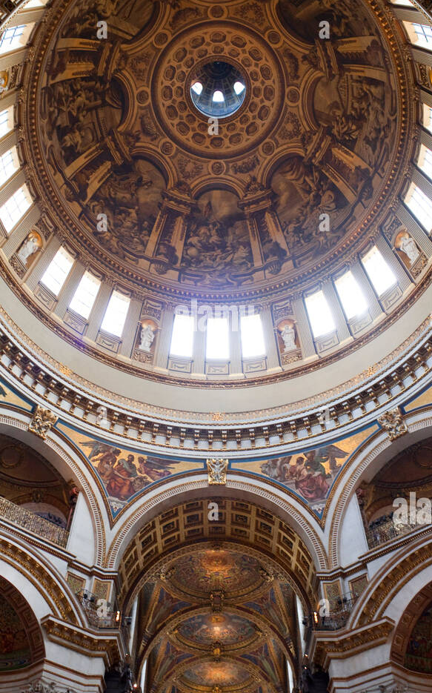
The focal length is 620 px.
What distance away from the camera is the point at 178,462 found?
21.2 m

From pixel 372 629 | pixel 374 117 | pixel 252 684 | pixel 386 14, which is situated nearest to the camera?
pixel 372 629

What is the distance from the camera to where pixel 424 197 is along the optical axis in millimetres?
22564

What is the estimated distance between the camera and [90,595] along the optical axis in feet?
56.0

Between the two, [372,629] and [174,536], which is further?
[174,536]

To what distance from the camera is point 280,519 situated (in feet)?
67.1

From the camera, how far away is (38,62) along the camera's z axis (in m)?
22.3

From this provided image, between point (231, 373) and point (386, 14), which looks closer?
point (386, 14)

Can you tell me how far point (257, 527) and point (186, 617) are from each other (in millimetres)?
8629

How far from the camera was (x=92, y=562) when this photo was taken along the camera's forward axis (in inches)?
705

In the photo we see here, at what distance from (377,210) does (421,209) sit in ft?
7.77

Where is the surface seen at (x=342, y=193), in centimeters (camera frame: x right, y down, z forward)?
(547, -658, 2671)

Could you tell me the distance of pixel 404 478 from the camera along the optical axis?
20527mm

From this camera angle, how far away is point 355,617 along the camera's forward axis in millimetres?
15984

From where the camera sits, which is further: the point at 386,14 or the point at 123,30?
the point at 123,30

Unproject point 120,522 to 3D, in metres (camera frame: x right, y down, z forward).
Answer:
(-2.98, 5.47, 19.11)

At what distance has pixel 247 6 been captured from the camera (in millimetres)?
26475

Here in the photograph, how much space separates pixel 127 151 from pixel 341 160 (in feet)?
31.5

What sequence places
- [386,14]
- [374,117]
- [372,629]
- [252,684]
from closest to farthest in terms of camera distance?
[372,629], [386,14], [374,117], [252,684]

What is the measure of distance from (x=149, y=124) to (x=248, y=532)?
740 inches

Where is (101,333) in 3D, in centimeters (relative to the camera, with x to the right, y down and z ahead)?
(-450, -52, 2431)

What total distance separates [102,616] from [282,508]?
256 inches

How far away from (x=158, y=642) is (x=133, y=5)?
27.9 metres
